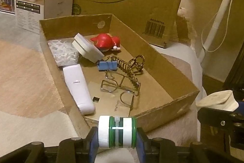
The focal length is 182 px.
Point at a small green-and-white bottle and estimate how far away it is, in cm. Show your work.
Pixel: (118, 132)
Endpoints: (116, 148), (117, 116)
Apparent size = √((117 - 116)² + (148 - 116)²) = 32 px
Actual size ≈ 2.6 cm
Distance from the camera = focal length · actual size / apparent size = 182 · 2.6 / 32 = 14.8 cm
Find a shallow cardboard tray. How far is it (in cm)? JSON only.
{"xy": [172, 68], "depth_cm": 35.0}
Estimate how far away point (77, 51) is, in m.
0.371
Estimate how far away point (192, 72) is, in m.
0.460
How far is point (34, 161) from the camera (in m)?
0.074
